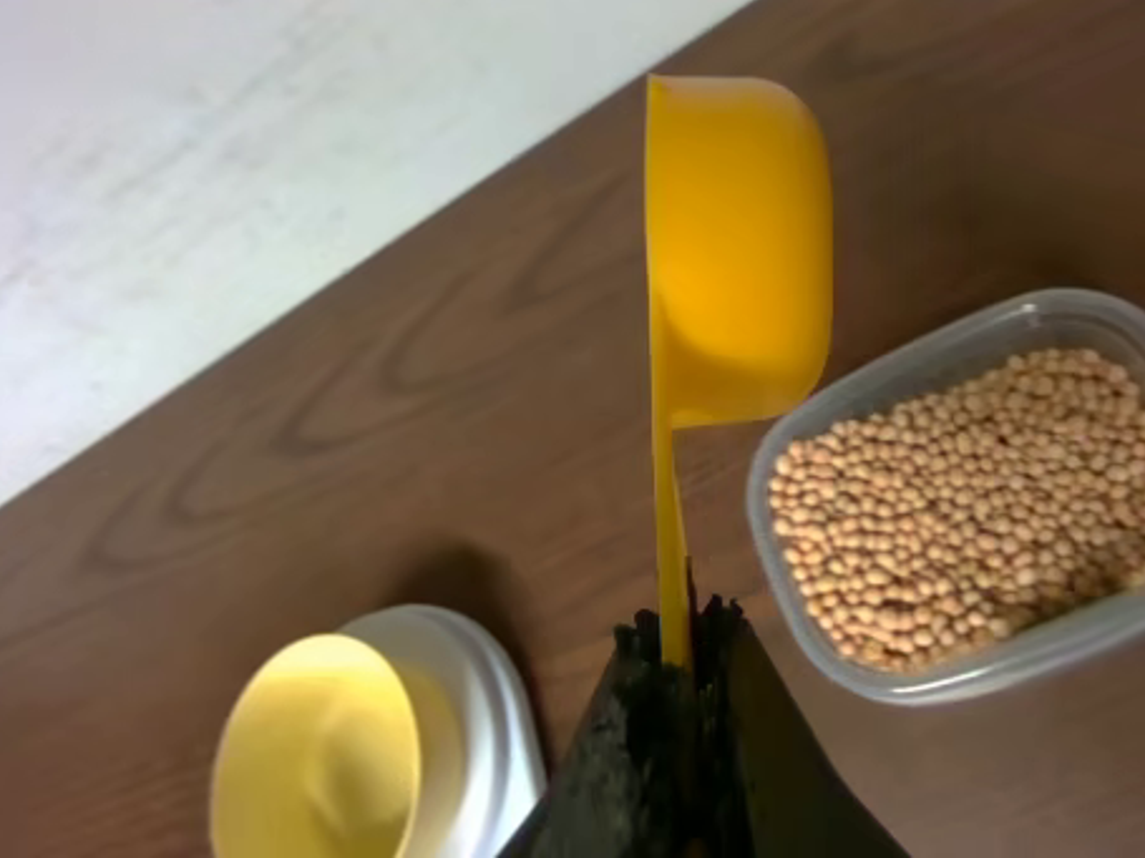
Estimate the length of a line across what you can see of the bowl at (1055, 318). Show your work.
Actual span ≈ 12.1 cm
Opposite edges: (928, 336), (1074, 659)
Apparent span = √((1074 − 928)² + (659 − 336)²) = 354 px
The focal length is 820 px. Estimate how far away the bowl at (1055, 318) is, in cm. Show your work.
Distance from the camera = focal length × actual span / apparent span = 820 × 12.1 / 354 = 28.0 cm
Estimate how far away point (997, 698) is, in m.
0.324
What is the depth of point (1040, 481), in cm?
30.3
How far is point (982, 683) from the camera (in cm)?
26.4
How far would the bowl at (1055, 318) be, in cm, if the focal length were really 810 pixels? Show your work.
Distance from the camera = focal length × actual span / apparent span = 810 × 12.1 / 354 = 27.7 cm
